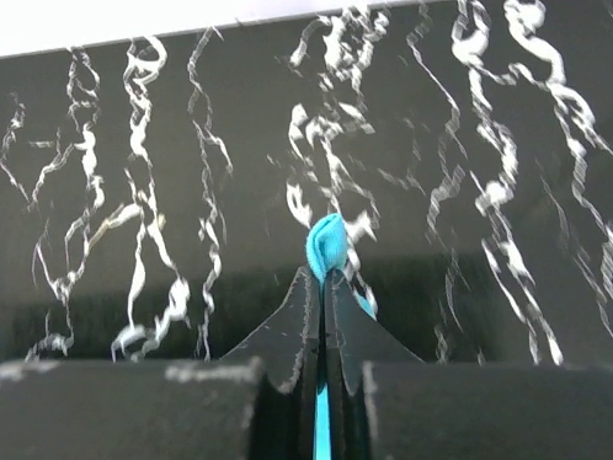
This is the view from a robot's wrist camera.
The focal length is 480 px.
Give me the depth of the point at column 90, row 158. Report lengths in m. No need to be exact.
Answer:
Approximately 0.31 metres.
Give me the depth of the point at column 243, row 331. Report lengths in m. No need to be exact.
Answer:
Approximately 0.27 metres.
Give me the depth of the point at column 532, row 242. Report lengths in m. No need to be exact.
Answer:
Approximately 0.27 metres.
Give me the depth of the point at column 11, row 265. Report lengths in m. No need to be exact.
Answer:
Approximately 0.30 metres.
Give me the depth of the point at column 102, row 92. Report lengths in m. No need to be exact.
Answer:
Approximately 0.33 metres.
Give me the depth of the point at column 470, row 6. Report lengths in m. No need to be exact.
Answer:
Approximately 0.31 metres.
